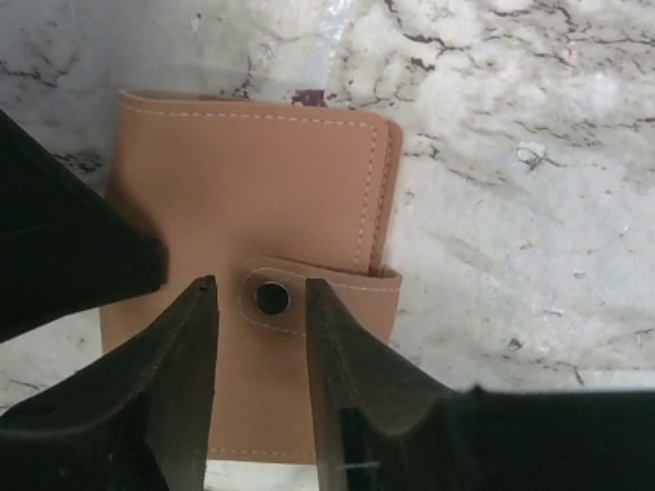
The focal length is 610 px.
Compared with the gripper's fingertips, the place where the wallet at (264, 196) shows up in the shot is higher.
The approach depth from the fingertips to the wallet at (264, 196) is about 2.8 cm.
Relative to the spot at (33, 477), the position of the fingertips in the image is higher.
